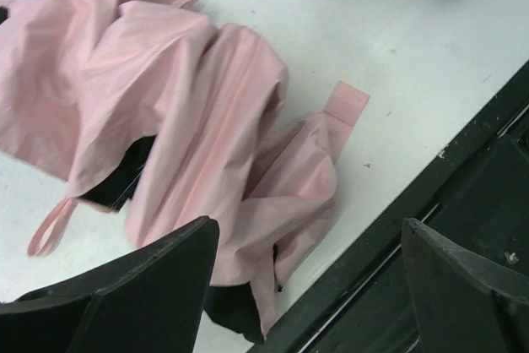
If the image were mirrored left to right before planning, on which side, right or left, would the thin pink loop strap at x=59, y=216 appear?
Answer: Right
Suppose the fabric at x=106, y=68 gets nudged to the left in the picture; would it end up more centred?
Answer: No
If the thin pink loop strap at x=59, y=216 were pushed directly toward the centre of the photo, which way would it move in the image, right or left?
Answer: Right
